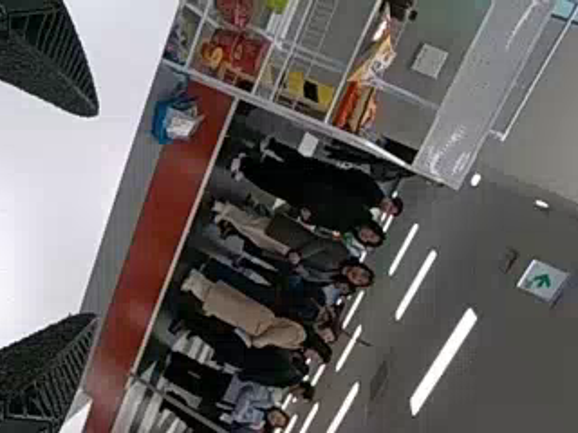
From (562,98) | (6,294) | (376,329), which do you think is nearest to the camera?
(6,294)

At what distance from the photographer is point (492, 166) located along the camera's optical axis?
6.373 feet

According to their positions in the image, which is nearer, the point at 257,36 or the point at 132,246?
the point at 257,36

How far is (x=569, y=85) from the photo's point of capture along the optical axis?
1837mm

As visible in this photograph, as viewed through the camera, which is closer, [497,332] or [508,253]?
[497,332]

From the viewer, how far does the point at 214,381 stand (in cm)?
463.8

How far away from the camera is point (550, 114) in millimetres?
1865

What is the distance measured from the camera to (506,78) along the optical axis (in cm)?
147.4

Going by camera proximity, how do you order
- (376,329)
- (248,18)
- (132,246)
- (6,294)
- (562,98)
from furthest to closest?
(376,329) > (132,246) > (562,98) > (248,18) > (6,294)

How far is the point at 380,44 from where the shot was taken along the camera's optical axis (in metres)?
1.281

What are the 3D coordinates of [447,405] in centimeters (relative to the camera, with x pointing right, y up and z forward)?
(142.4, -171.7, 367.7)

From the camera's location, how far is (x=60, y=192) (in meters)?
0.422

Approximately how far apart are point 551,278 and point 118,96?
3.190m

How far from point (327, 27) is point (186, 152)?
50.25 inches

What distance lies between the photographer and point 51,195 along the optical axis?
0.409 meters

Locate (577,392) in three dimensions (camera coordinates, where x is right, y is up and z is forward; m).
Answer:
(1.637, -1.008, 2.382)

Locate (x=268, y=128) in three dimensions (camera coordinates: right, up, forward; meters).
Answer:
(-0.241, 0.976, 4.358)

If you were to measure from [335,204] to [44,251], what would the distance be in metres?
3.074

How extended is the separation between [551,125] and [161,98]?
6.170ft

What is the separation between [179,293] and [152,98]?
247.5cm

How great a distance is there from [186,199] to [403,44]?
1928 mm

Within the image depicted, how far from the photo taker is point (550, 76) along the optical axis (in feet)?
6.062

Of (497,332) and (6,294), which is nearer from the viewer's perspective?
(6,294)
